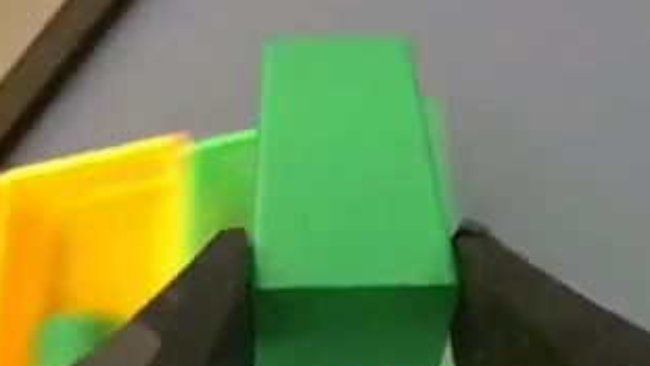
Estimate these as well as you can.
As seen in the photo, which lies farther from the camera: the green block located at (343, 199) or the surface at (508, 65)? surface at (508, 65)
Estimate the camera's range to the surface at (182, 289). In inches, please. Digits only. 3.2
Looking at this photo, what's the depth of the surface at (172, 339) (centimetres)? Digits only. 6.8
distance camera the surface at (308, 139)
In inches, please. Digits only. 4.6
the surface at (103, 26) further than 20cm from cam Yes.
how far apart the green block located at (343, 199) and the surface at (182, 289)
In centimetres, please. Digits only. 3.4
